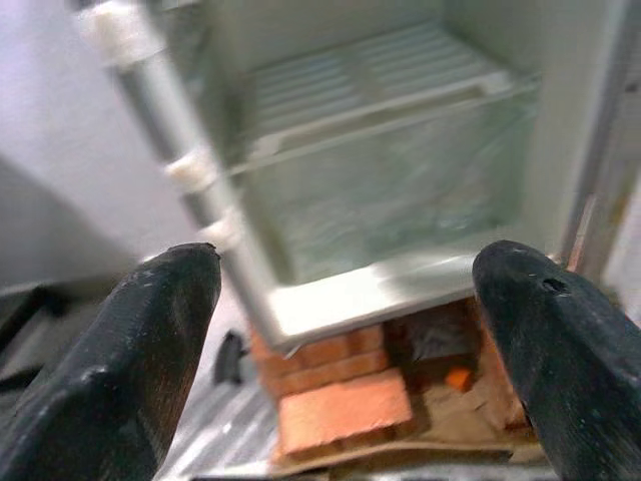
Query: What's the distance to the surface at (x=409, y=407) from the camera position? Give it in mm.
Result: 649
Query: What's the distance to the surface at (x=602, y=26) from the camera position? Give it in mm.
Result: 382
Query: What's the distance to the surface at (x=371, y=308) from the camera position? Give it in mm.
Result: 582
Query: What's the distance to the surface at (x=410, y=189) from the camera position? Give it in mm.
Result: 560
Query: What's the distance to the surface at (x=309, y=180) from the camera position? Give it in mm.
Result: 516
Query: What's the distance to the surface at (x=336, y=306) from the camera position? Give it in mm.
Result: 595
Query: Quick one: depth of the surface at (x=526, y=263)? Give it in mm.
Result: 81
